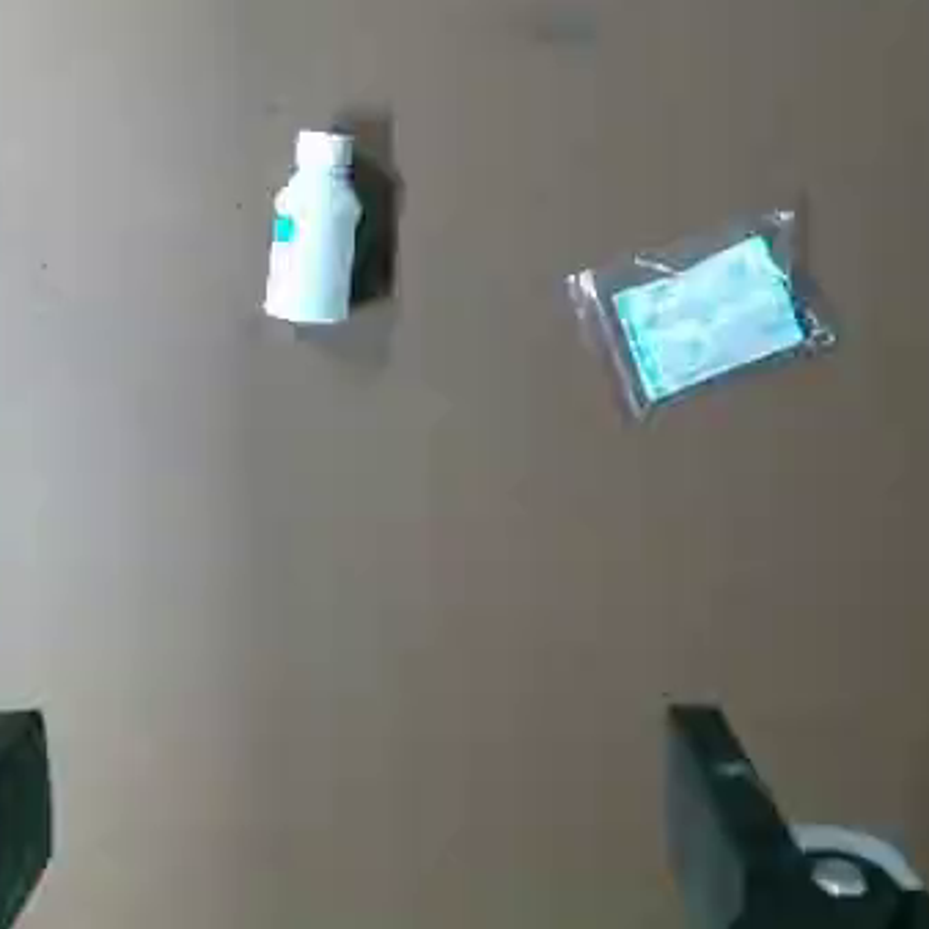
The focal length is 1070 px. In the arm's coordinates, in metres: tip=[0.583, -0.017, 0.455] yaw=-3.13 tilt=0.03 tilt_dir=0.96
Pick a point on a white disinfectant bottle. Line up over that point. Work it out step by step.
White disinfectant bottle: pixel (320, 204)
Spot straight below the gripper: (427, 328)
Error right in the picture ≈ -0.053 m
Error up in the picture ≈ 0.071 m
Picture right, in the arm's axes = (cos(yaw), sin(yaw)) = (cos(-3.13), sin(-3.13)) = (-1.000, -0.012)
Picture up, in the arm's axes = (-sin(yaw), cos(yaw)) = (0.012, -1.000)
Move = error right * picture right + error up * picture up = -0.053 * (-1.000, -0.012) + 0.071 * (0.012, -1.000) = (0.054, -0.070) m
Goal = tip + move = (0.583, -0.017) + (0.054, -0.070) = (0.637, -0.087) m
Distance to move = sqrt(0.054^2 + (-0.070)^2) = 0.088 m
Lined up before moving (within 0.02 m)? 0.088 >= 0.02, so no
